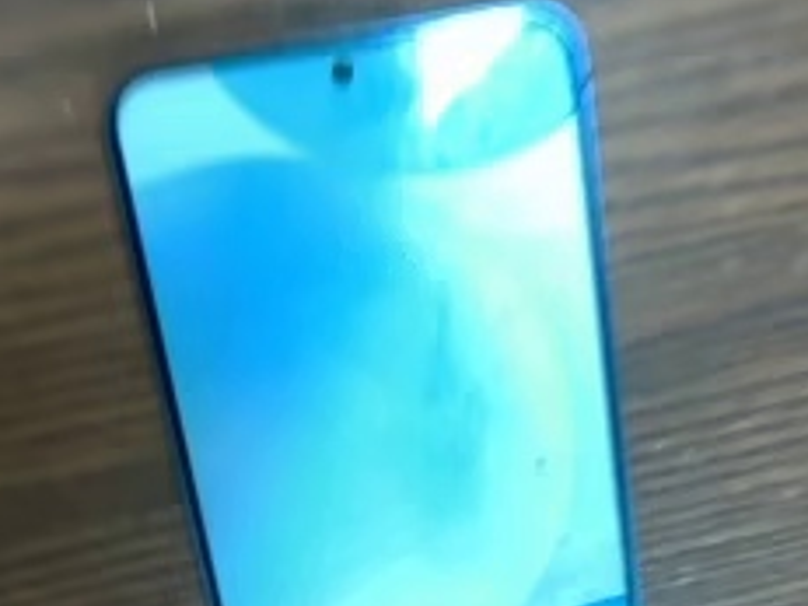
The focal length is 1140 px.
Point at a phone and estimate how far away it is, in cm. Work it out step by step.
Position in the image: (355, 169)
Edges: (189, 505), (617, 419)
Apparent size = sqrt((617 - 189)^2 + (505 - 419)^2) = 437 px
True size: about 7.5 cm
Distance from the camera = focal length * true size / apparent size = 1140 * 7.5 / 437 = 19.6 cm
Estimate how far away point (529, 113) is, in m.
0.18
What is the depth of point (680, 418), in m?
0.21
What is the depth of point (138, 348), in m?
0.19
